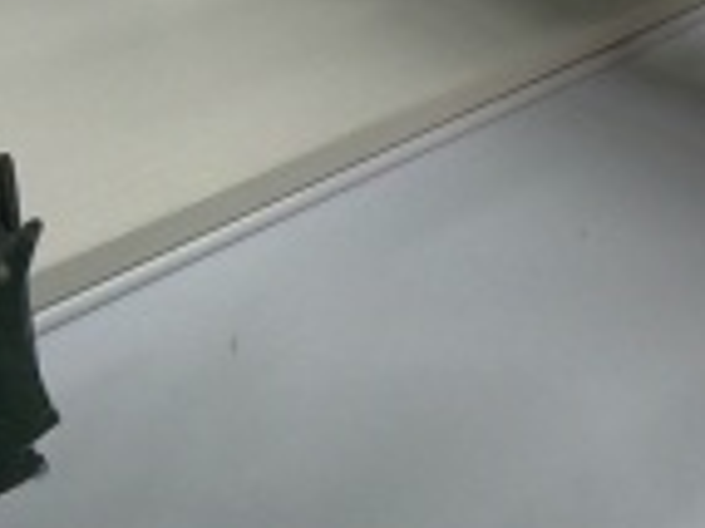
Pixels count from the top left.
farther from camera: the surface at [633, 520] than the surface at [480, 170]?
no
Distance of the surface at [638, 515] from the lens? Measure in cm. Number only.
17.0
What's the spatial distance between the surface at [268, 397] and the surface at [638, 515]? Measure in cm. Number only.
6.2
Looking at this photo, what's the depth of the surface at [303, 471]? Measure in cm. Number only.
17.1
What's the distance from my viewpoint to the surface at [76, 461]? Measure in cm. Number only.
16.8
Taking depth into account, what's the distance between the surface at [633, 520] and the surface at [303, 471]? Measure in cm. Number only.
5.3
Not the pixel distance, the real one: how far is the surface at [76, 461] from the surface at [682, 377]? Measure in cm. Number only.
10.3
